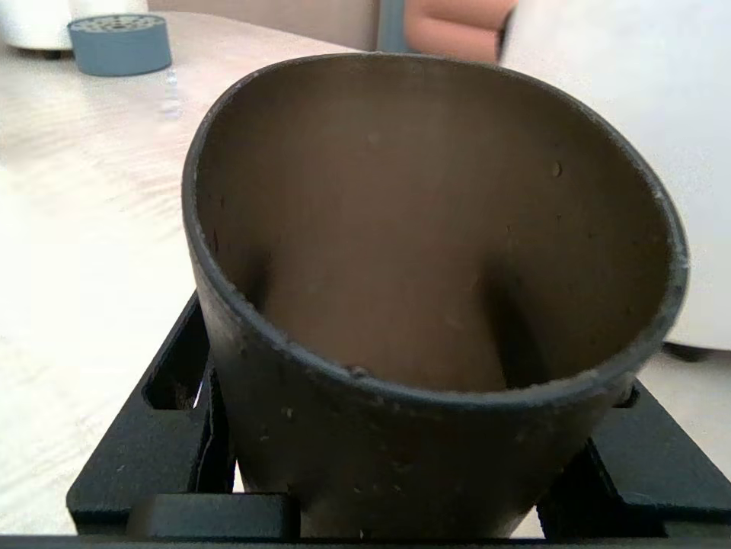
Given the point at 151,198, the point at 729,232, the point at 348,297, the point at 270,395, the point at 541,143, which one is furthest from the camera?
the point at 151,198

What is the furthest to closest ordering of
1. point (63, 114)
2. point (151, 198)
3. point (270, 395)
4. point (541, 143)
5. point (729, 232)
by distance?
point (63, 114)
point (151, 198)
point (729, 232)
point (541, 143)
point (270, 395)

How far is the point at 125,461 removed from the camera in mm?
71

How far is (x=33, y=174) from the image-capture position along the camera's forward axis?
1.307 feet

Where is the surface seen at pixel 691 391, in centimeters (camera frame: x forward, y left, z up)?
(25.8, -16.0, -5.8)

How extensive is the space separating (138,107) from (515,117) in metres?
0.553

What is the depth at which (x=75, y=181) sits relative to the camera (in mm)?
394

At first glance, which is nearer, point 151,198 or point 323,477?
point 323,477

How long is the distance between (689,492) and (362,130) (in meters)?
0.086

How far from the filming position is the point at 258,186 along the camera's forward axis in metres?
0.101

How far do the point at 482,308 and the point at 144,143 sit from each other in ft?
1.436

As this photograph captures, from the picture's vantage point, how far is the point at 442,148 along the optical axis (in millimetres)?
112

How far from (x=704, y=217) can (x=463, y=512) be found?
0.712ft

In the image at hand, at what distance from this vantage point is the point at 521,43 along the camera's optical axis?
0.819ft

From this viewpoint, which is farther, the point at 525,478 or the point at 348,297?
the point at 348,297

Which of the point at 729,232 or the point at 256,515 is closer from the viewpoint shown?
the point at 256,515

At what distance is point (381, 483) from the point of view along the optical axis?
62 millimetres

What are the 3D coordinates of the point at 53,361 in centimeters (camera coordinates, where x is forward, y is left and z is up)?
(23.4, 15.6, -4.4)

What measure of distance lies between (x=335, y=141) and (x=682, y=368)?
0.248 metres

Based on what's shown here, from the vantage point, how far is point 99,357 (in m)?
0.240

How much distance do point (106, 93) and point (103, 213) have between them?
0.309 m

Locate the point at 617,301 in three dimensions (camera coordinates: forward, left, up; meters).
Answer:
(0.082, -0.040, -0.004)

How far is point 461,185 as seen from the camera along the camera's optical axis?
114 millimetres
